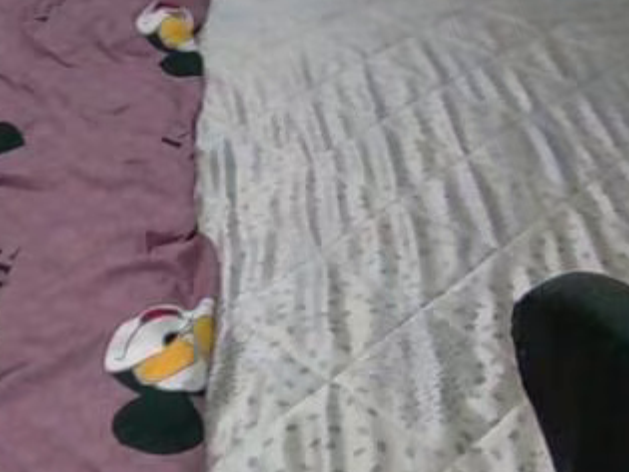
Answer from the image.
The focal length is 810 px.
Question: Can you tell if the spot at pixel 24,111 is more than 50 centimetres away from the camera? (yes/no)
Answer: Yes.

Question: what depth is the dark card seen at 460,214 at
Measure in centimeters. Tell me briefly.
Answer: There isn't a dark card in this view.

